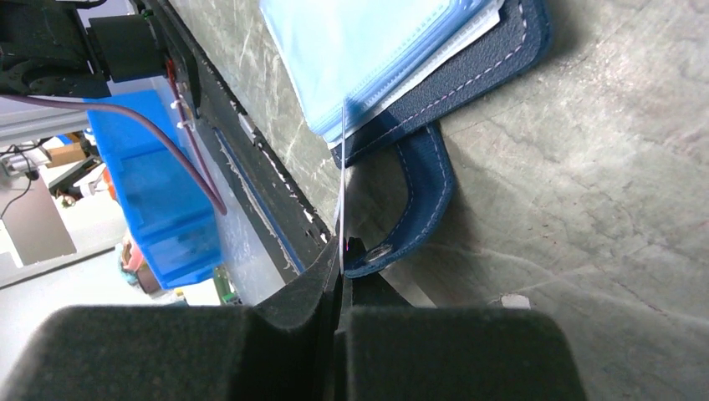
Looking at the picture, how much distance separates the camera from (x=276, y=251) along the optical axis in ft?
0.98

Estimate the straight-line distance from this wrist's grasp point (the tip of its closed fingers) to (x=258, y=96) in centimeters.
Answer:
12.4

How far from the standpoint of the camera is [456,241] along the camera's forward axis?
0.375ft

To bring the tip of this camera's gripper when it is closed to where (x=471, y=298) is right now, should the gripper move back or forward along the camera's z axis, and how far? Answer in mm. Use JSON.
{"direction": "back", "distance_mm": 32}

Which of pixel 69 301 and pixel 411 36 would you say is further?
pixel 69 301

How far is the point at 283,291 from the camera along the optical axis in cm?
8.9

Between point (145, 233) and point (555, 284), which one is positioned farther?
point (145, 233)

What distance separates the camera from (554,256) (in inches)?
3.38

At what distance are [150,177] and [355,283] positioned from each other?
1.828 feet

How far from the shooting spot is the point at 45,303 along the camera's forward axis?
252.9cm

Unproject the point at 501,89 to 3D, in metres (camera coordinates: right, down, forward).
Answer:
(0.032, -0.025, 0.083)

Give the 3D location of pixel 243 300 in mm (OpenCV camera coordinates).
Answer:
(-208, 180, 640)

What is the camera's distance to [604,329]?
8.1 centimetres

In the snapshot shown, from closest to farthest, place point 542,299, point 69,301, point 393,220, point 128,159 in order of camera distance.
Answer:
point 542,299 → point 393,220 → point 128,159 → point 69,301

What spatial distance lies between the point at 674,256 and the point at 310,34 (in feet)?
0.38

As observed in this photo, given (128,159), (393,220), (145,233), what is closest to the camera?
(393,220)

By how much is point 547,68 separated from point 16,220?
1066 mm

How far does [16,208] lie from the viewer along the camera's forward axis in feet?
2.62

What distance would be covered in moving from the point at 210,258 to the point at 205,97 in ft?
1.31

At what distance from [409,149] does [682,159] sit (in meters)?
0.07

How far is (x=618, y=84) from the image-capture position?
63 mm

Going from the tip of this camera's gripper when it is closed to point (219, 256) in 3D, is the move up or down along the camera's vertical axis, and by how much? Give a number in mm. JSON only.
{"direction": "down", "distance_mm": 89}

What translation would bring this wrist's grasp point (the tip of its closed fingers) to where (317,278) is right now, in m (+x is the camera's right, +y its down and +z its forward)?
(-0.006, 0.003, -0.052)

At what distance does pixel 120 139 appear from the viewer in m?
0.56

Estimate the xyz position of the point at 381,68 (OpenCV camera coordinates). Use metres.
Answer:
(0.006, -0.035, 0.098)

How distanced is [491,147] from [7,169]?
3.614 ft

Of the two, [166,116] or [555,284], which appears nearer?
[555,284]
